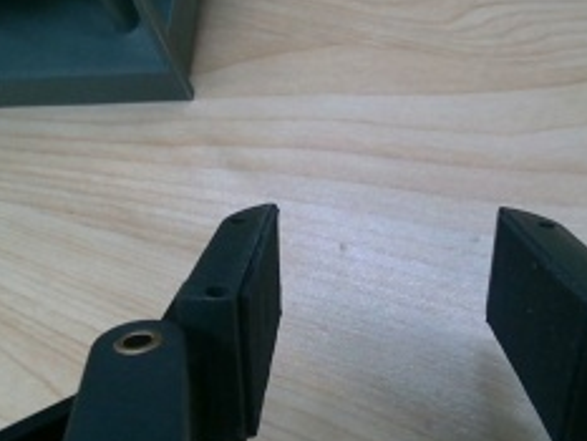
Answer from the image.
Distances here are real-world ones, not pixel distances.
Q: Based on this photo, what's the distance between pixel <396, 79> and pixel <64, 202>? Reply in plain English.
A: As the crow flies, pixel <396, 79> to pixel <64, 202> is 109 millimeters.
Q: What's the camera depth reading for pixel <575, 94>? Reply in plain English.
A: Seen from the camera, pixel <575, 94> lies at a depth of 149 millimeters.
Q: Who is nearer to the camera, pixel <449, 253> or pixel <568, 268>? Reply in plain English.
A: Of pixel <449, 253> and pixel <568, 268>, the one in front from the camera's view is pixel <568, 268>.
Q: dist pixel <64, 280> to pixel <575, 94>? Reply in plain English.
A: Taking depth into account, pixel <64, 280> and pixel <575, 94> are 153 millimeters apart.
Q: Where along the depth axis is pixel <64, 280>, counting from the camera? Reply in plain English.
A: The image puts pixel <64, 280> at a depth of 158 millimeters.
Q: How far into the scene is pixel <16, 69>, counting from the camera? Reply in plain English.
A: The z-distance from the camera to pixel <16, 69> is 193 millimeters.
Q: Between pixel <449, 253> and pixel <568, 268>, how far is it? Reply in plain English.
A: Measured in 3D, the distance from pixel <568, 268> to pixel <449, 253> is 58 millimeters.
